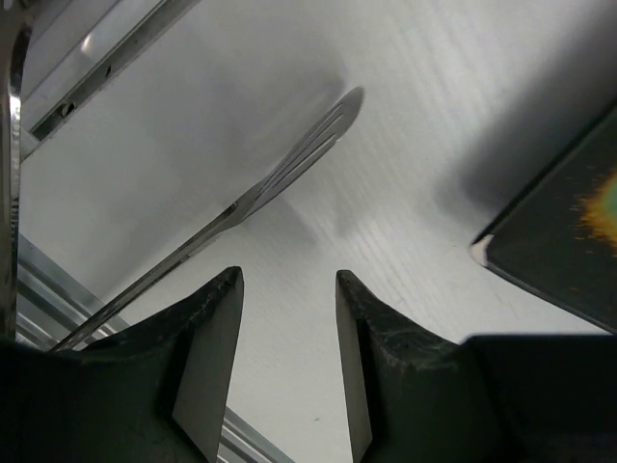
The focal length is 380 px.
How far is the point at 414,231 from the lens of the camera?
159 mm

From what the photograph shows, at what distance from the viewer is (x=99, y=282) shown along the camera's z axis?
196 millimetres

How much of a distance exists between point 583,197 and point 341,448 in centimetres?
22.3

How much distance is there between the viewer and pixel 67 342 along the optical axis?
0.231m

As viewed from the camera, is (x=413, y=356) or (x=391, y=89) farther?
(x=391, y=89)

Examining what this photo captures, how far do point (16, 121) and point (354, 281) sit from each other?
147 mm

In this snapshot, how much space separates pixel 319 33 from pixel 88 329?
8.13 inches

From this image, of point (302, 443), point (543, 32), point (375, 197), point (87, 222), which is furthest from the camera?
point (302, 443)

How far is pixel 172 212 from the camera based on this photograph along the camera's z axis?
16.6 centimetres

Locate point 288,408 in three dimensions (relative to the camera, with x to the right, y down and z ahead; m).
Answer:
(-0.008, 0.111, 0.241)

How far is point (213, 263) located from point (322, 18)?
113mm

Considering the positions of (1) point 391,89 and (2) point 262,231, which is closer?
(1) point 391,89

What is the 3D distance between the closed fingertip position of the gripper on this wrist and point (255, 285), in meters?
0.040

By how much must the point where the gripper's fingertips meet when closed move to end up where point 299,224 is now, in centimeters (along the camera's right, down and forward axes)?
(0.5, -2.1, 1.3)

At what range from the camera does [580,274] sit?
0.135 meters

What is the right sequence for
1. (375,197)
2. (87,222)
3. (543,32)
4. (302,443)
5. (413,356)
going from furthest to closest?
(302,443) > (87,222) > (375,197) > (543,32) > (413,356)

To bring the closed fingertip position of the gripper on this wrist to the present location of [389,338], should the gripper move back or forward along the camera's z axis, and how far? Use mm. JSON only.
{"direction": "back", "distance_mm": 69}

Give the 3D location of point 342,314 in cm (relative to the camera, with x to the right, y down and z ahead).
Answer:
(1.4, 2.7, 12.9)

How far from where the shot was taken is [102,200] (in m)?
0.167

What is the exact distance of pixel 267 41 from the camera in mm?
124

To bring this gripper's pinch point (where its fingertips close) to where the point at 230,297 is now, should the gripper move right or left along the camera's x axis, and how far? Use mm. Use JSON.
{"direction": "left", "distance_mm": 20}

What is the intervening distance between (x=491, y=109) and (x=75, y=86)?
0.152m

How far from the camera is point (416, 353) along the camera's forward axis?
6.7 centimetres

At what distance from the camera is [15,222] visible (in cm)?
17.8

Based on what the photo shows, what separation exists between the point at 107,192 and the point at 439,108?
0.139 metres

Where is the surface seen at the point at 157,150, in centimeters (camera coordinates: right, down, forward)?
(-5.7, -3.4, 15.0)
